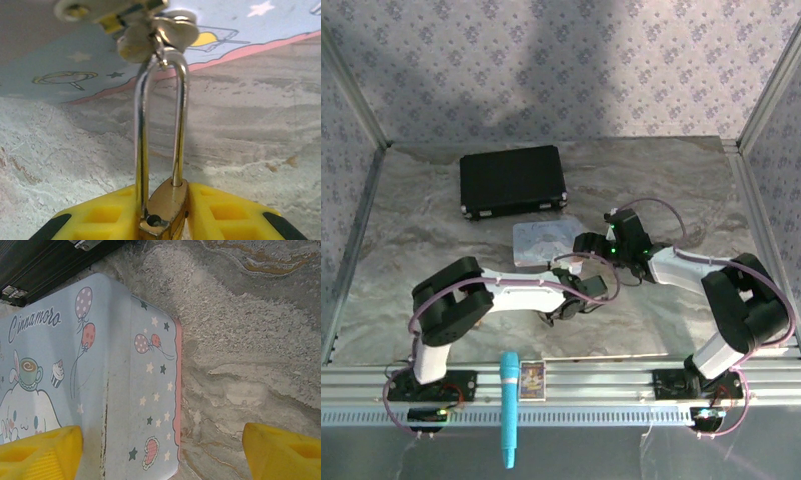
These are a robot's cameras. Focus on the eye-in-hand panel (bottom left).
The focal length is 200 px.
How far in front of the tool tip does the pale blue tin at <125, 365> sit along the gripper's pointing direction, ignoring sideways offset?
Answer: 0.018 metres
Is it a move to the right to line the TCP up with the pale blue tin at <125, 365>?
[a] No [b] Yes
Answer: [a]
